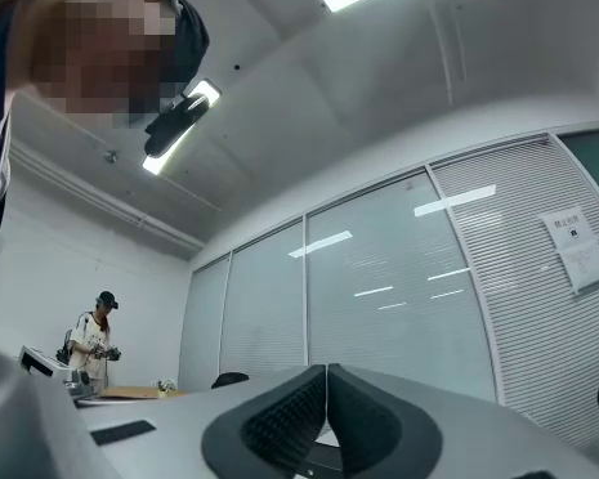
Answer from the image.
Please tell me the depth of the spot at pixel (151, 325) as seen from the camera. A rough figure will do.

225 cm

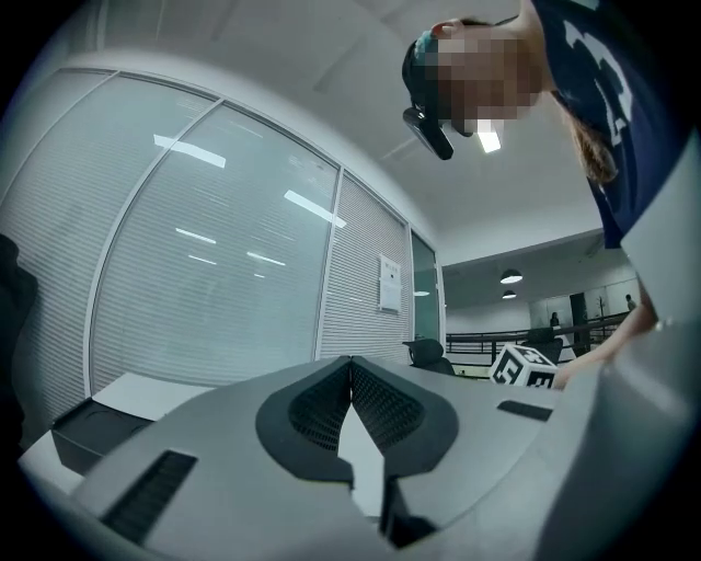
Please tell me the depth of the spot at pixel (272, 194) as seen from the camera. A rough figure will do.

85 cm

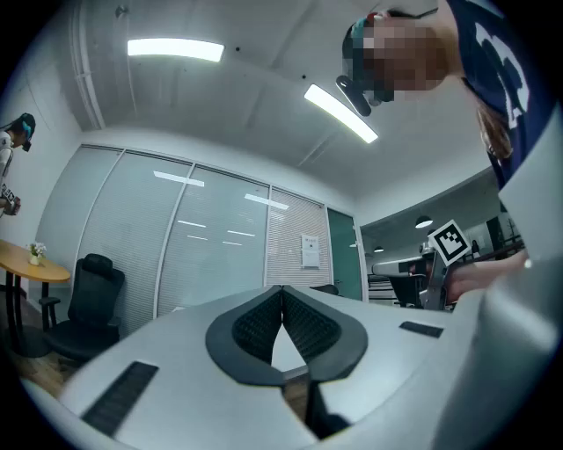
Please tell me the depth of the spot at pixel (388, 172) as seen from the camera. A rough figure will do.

235 cm

